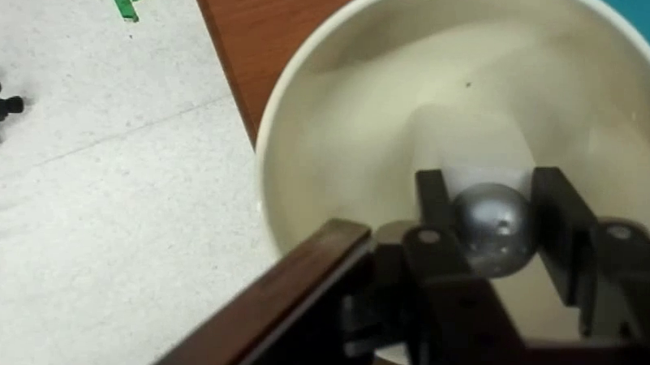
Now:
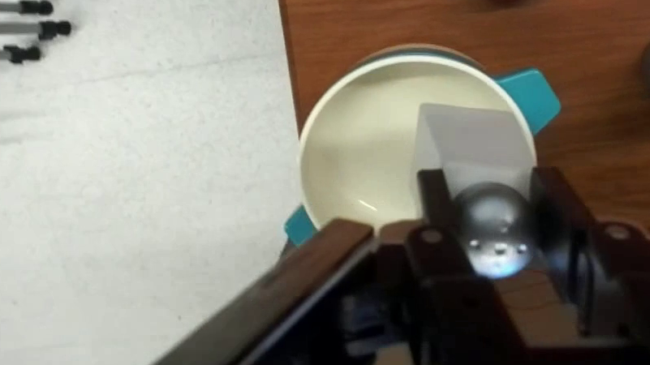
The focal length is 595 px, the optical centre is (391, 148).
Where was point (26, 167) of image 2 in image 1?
[6, 267]
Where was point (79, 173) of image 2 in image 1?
[65, 262]
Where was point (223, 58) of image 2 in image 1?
[197, 103]
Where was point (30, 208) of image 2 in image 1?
[19, 311]
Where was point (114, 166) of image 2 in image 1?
[102, 247]
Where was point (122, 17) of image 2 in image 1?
[77, 80]
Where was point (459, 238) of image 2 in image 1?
on the gripper
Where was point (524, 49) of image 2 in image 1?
out of view
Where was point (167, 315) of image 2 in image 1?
out of view
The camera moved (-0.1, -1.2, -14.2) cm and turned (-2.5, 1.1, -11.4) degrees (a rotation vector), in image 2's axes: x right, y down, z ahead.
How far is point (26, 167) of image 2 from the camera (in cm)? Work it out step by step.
Match in image 1: (6, 267)
Lens distortion: small
Without the rotation = (6, 267) rotated by (2.5, -1.1, 11.4) degrees = (-22, 162)
Disparity in x = -22 - 26 = -48 px
Pixels from centre = -22 - 391 = -413 px
Depth = (focal length · move right - pixels from centre · move ahead) / disparity = (595 · (-0.1) - (-413) · (-14.2)) / (-48) = (-59.5 - 5864.6) / (-48) = -5924.1 / (-48) = 123.4 cm
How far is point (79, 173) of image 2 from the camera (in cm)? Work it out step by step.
Match in image 1: (65, 262)
Lens distortion: small
Without the rotation = (65, 262) rotated by (2.5, -1.1, 11.4) degrees = (38, 169)
Disparity in x = 38 - 79 = -41 px
Pixels from centre = 38 - 391 = -353 px
Depth = (focal length · move right - pixels from centre · move ahead) / disparity = (595 · (-0.1) - (-353) · (-14.2)) / (-41) = (-59.5 - 5012.6) / (-41) = -5072.1 / (-41) = 123.7 cm
